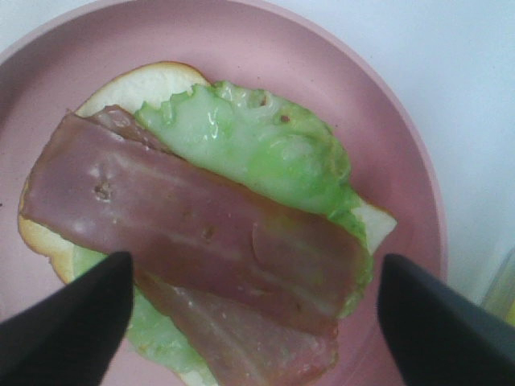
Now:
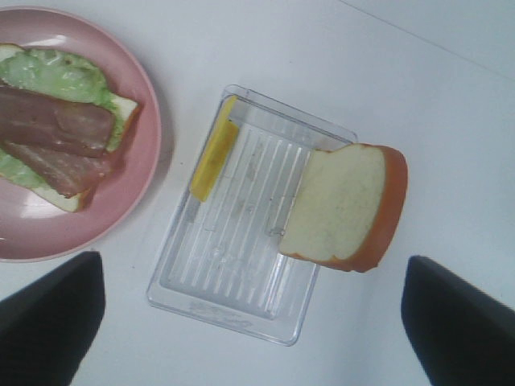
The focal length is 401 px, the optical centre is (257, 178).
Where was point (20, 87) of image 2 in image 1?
[193, 159]
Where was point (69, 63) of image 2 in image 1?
[288, 121]
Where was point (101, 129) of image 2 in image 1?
[334, 275]
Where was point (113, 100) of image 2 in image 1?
[357, 209]
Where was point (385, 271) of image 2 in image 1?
out of view
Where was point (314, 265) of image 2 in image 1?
out of view
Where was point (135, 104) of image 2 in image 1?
[394, 222]
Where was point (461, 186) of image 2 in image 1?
out of view
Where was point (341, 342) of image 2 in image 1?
out of view
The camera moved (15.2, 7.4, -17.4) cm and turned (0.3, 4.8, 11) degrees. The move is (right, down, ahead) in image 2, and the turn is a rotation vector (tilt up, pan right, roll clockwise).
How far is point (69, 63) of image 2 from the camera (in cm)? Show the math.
Same point in image 1: (288, 121)
Lens distortion: small
Corrected for the turn = (288, 121) rotated by (-0.3, -4.8, -11) degrees = (243, 122)
Shift in x = 243 - 69 = 174 px
Pixels from centre = 243 - 257 = -14 px
Depth = (focal length × move right - pixels from centre × move ahead) / shift = (401 × 15.2 - (-14) × (-17.4)) / 174 = (6095.2 - 243.6) / 174 = 5851.6 / 174 = 33.6 cm
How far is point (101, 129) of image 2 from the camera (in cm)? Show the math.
Same point in image 1: (334, 275)
Lens distortion: small
Corrected for the turn = (334, 275) rotated by (-0.3, -4.8, -11) degrees = (317, 263)
Shift in x = 317 - 101 = 216 px
Pixels from centre = 317 - 257 = 60 px
Depth = (focal length × move right - pixels from centre × move ahead) / shift = (401 × 15.2 - 60 × (-17.4)) / 216 = (6095.2 - (-1044)) / 216 = 7139.2 / 216 = 33.1 cm
